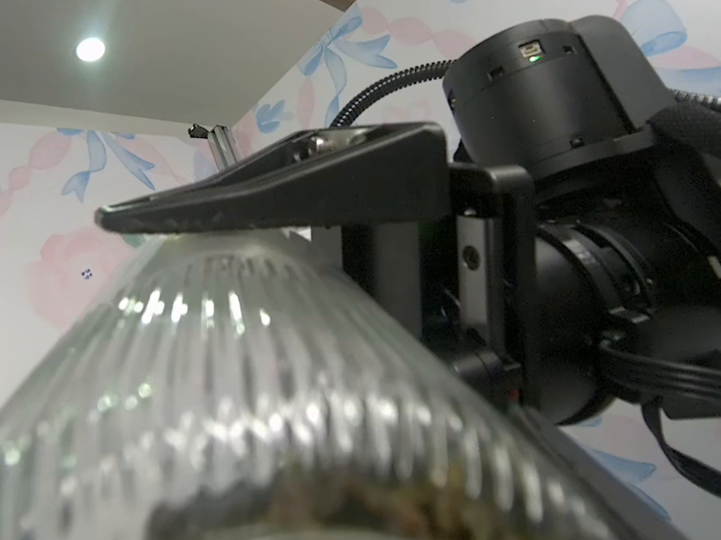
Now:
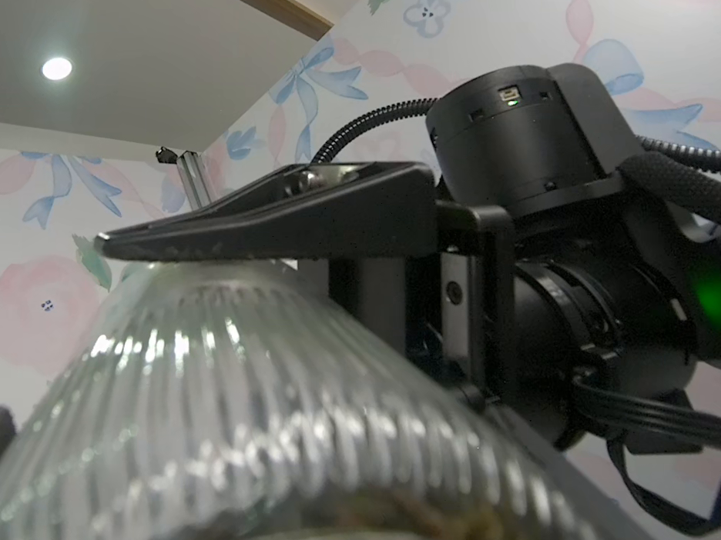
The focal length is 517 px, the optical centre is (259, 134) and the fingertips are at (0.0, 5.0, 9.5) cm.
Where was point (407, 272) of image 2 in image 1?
[422, 237]
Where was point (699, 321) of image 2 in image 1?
out of view
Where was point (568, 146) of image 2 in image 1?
[594, 101]
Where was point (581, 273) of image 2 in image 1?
[610, 233]
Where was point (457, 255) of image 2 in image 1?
[474, 218]
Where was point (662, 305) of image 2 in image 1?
[698, 263]
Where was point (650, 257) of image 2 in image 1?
[685, 213]
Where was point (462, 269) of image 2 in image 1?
[479, 233]
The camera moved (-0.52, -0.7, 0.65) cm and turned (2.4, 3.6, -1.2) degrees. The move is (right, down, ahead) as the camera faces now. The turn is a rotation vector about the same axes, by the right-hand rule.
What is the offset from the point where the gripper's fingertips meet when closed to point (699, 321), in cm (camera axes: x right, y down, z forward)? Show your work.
In image 1: out of view, so can't triangulate
Estimated depth ≈ 17.8 cm
Right of the camera ≈ 15.2 cm
Down from the camera ≈ 6.0 cm
Offset = (right, down, depth) - fingertips = (15.2, 6.0, 17.8) - (0.0, 5.0, 9.5) = (15.2, 1.0, 8.3) cm
Is that point where the fingertips would close? no
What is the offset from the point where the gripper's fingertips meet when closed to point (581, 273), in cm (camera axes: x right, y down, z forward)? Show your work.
In image 1: (610, 233)
Lens distortion: small, but non-square pixels can throw off triangulation
Estimated depth ≈ 17.0 cm
Right of the camera ≈ 10.6 cm
Down from the camera ≈ 4.3 cm
Offset = (right, down, depth) - fingertips = (10.6, 4.3, 17.0) - (0.0, 5.0, 9.5) = (10.6, -0.7, 7.5) cm
Is that point where the fingertips would close? no
